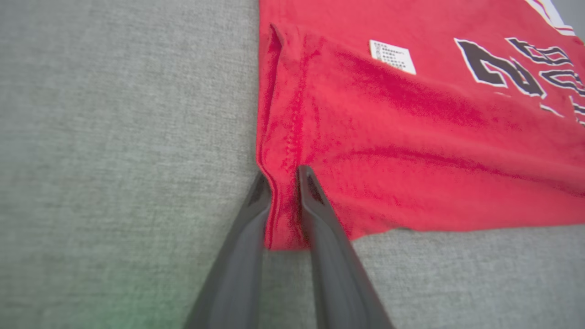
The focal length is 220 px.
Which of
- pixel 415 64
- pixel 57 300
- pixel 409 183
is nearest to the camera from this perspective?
pixel 57 300

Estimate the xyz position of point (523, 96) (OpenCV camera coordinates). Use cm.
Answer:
(16.2, -4.4, 14.8)

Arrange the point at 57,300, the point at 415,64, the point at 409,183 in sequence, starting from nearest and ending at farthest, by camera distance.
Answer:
the point at 57,300 < the point at 409,183 < the point at 415,64

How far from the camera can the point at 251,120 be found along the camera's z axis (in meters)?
0.10

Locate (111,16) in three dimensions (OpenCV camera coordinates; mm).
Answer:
(-86, -69, 102)

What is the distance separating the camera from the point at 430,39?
0.15 metres

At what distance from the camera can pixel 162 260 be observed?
7.5 centimetres

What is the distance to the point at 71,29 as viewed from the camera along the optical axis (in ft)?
0.31

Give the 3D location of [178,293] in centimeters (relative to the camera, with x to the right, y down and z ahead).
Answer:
(-3.8, 4.5, 7.3)

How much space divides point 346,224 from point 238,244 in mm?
46

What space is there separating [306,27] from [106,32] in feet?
0.31

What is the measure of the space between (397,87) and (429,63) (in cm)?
4.5

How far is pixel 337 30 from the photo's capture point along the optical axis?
130 mm

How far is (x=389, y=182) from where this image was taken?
101mm

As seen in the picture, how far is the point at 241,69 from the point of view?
10.6 cm

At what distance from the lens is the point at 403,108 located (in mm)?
118

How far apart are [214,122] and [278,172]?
3.4cm

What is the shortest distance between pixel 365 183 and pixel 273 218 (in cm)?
4.4

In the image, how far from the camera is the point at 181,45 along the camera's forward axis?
0.10 meters

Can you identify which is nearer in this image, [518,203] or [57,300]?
[57,300]

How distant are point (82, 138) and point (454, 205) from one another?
16.2 centimetres

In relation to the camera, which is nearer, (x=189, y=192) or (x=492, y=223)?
(x=189, y=192)
